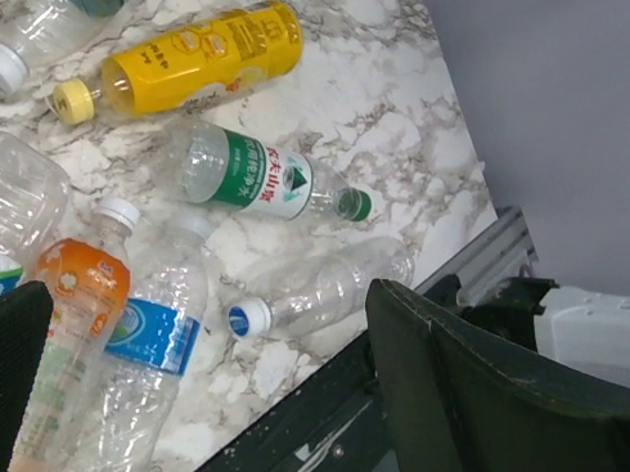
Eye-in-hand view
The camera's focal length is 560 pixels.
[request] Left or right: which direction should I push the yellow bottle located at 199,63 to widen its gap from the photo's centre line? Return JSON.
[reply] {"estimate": "left"}
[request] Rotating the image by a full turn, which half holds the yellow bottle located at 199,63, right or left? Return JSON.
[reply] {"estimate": "left"}
